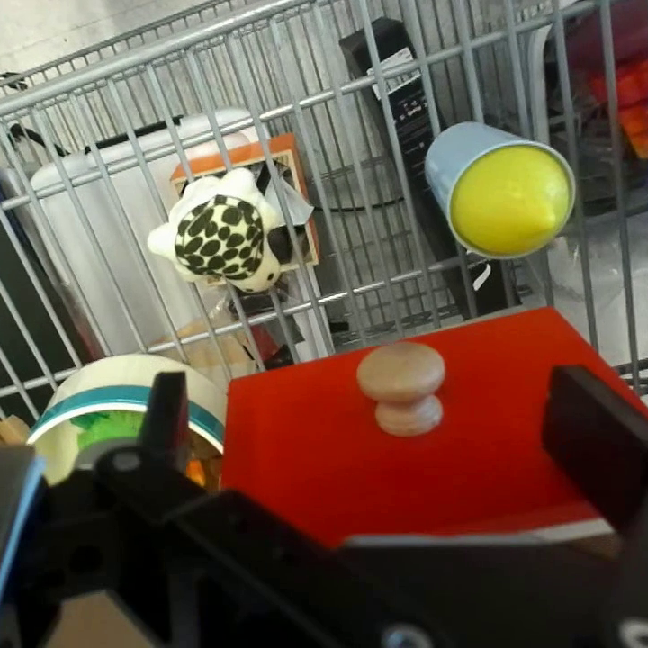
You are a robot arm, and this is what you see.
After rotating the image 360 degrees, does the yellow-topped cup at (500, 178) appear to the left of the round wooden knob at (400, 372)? no
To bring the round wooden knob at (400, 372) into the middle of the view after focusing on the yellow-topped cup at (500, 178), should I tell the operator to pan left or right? left
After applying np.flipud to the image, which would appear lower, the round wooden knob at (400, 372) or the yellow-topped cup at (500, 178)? the yellow-topped cup
